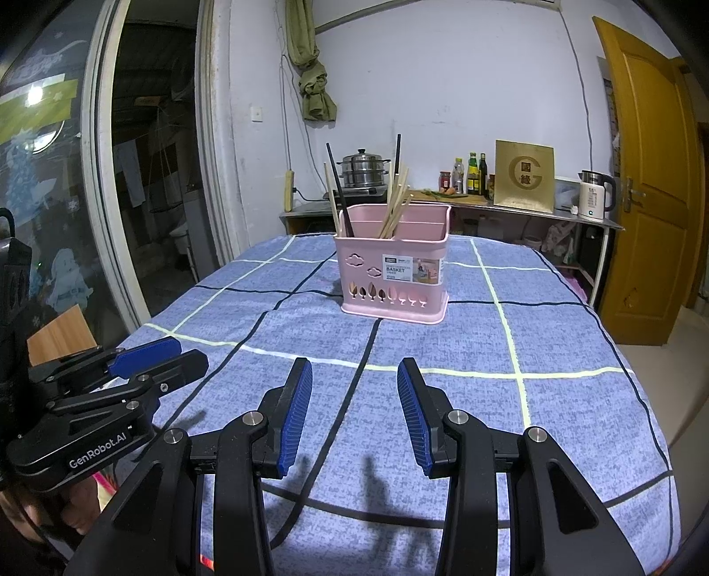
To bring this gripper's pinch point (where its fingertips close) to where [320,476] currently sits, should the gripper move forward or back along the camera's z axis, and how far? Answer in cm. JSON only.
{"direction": "forward", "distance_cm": 4.3}

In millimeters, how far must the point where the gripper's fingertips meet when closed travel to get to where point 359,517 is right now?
113

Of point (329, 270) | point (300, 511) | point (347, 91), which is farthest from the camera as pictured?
point (347, 91)

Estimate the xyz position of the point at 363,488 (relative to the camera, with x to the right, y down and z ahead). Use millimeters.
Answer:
(8, 138, 161)

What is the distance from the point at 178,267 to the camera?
2.872 m

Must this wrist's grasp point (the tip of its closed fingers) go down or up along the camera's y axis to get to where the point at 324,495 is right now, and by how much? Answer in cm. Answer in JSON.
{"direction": "down", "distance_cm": 10.6}

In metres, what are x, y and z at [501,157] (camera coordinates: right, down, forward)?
(0.660, -0.623, 0.963)

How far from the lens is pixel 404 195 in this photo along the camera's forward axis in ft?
1.061

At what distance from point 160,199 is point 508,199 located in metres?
3.387

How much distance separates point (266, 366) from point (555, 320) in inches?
15.11

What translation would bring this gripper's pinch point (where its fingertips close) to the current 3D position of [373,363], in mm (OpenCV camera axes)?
(21, 34, 158)

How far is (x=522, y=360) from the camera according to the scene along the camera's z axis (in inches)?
9.96

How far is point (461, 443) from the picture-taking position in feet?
0.215

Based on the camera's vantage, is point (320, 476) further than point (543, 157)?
No

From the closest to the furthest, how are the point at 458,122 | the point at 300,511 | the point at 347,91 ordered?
the point at 300,511 < the point at 458,122 < the point at 347,91

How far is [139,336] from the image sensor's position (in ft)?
1.193

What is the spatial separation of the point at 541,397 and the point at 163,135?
11.447ft

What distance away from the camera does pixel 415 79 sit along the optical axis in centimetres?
124.9

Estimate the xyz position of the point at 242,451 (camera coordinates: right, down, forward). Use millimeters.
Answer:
(-31, 43, 63)

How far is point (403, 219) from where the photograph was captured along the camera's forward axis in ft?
1.277

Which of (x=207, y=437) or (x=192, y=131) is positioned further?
(x=192, y=131)

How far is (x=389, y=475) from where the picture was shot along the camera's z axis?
0.169 m

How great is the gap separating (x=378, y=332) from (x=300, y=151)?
1.544 meters

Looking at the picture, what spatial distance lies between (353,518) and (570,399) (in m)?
0.225

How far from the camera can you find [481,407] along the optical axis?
211mm

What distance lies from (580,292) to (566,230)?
339mm

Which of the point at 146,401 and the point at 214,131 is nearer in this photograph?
the point at 146,401
